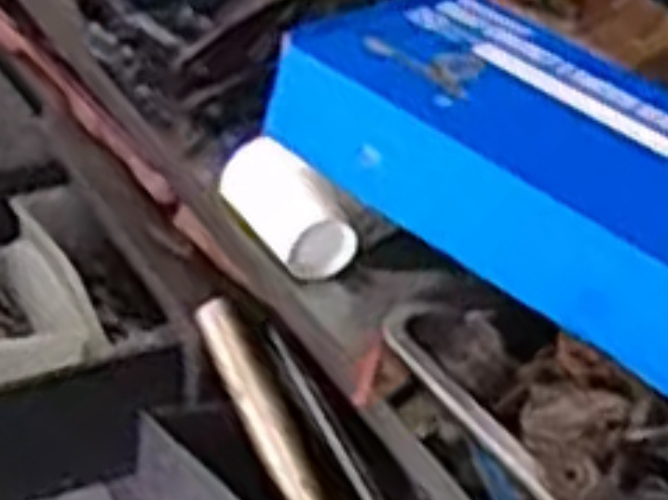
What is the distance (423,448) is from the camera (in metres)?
1.024

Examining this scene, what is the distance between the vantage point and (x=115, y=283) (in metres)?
1.455

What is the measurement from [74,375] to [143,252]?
0.180m

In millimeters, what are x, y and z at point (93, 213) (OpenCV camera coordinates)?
(-203, -30, 1453)

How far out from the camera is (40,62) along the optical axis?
1.609 m

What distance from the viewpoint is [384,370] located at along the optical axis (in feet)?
3.436

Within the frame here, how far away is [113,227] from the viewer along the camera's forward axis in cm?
144.4

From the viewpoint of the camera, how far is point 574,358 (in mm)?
950

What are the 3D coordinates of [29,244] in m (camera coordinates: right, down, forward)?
(-0.260, -0.004, 1.467)

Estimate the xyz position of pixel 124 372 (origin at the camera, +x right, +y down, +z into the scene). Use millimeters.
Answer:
(-157, 92, 1281)

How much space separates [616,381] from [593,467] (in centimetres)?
10.7

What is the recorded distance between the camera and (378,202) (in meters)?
1.052

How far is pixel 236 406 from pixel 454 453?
25.8 centimetres

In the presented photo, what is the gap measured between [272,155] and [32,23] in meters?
0.524

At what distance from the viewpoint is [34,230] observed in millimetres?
1470

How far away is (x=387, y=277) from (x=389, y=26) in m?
0.170

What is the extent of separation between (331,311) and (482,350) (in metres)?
0.240

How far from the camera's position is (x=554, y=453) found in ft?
2.760
